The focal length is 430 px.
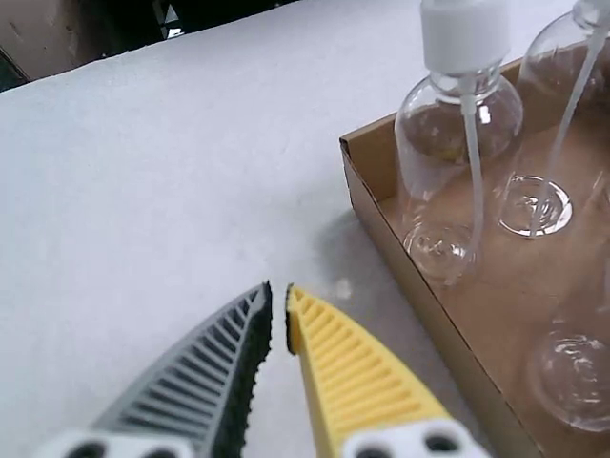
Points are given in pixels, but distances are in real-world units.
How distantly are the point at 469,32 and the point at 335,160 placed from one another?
6.06 inches

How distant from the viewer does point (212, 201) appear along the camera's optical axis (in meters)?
0.265

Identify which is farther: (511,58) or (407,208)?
(511,58)

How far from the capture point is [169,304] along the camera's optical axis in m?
0.226

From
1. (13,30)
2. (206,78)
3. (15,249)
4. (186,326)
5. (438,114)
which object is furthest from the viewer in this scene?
(13,30)

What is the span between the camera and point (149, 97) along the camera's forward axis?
346mm

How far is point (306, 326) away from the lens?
0.113 meters

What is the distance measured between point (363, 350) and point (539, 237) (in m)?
0.155

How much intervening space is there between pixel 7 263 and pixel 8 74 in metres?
0.831

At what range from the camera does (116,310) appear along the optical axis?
0.230m

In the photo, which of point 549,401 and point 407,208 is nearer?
point 549,401

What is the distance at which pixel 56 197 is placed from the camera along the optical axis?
0.295 metres

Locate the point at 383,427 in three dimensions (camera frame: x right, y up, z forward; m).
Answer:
(0.014, -0.037, 0.080)

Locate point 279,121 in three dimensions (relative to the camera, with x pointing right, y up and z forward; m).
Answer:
(-0.018, 0.075, 0.298)

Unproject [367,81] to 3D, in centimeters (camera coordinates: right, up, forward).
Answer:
(4.4, 10.5, 30.6)

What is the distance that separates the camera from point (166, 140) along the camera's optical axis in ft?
1.015

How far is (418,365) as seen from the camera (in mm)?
186

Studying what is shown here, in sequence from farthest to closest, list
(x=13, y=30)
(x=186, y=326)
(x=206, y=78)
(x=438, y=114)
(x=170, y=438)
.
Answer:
(x=13, y=30) > (x=206, y=78) > (x=186, y=326) > (x=438, y=114) > (x=170, y=438)

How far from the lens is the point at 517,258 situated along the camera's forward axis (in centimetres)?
21.2

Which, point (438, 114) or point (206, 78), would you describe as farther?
point (206, 78)

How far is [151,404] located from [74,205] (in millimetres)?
242

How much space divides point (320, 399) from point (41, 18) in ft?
4.207

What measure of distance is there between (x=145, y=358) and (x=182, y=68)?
0.252 metres
